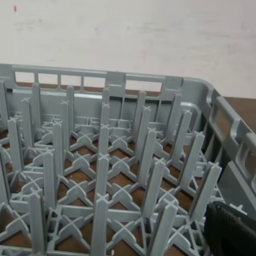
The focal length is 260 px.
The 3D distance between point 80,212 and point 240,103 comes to 49.3 cm.
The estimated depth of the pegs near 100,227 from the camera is 20.9 cm.
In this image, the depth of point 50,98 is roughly 43.2 cm.
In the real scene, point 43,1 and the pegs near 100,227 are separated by 48.4 cm, point to point.
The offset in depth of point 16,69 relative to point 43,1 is -10.1 cm.
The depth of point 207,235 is 9.4 cm.
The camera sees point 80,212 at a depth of 27.8 cm.
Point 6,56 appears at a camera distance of 55.7 cm.
